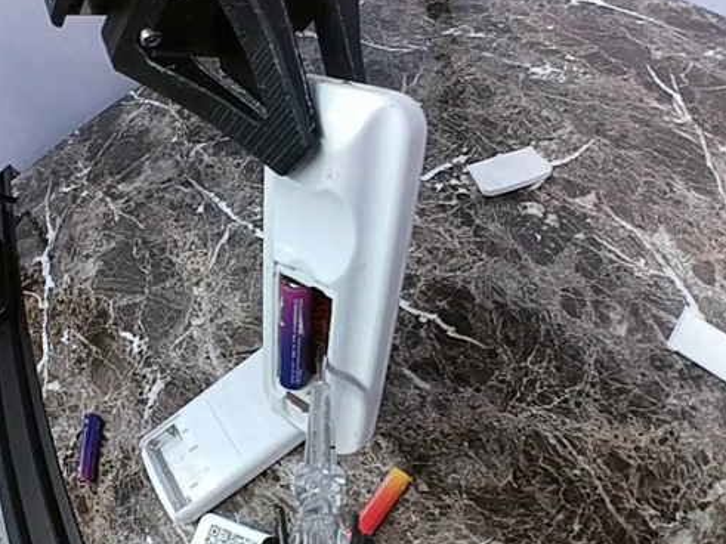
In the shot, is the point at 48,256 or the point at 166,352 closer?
the point at 166,352

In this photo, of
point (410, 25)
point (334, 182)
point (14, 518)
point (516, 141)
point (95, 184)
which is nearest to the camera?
point (334, 182)

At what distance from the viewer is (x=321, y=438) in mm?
121

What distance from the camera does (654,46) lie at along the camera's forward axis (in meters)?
0.38

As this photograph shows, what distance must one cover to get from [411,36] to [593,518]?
17.24 inches

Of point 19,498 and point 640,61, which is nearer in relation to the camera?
point 19,498

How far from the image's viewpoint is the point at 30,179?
1.649 feet

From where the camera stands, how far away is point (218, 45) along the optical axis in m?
0.15

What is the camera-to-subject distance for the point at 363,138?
123 millimetres

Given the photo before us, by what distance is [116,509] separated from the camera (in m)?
0.24

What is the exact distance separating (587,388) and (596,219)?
108 mm

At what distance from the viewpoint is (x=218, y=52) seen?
0.15 meters

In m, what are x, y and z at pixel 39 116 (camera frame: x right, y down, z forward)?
(-0.414, -0.210, 0.543)

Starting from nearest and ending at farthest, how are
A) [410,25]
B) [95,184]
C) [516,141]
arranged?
[516,141] < [95,184] < [410,25]

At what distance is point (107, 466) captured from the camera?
254 millimetres

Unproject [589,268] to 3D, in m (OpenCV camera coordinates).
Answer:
(0.126, -0.003, 0.264)

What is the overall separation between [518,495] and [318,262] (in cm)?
14.3

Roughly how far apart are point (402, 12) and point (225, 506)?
1.635 feet

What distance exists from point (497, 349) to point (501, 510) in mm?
81

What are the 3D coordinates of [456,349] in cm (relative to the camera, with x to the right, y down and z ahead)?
(4.8, 3.9, 25.4)

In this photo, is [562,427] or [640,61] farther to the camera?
[640,61]

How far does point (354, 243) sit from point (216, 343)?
185mm

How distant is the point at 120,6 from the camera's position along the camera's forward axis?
132mm
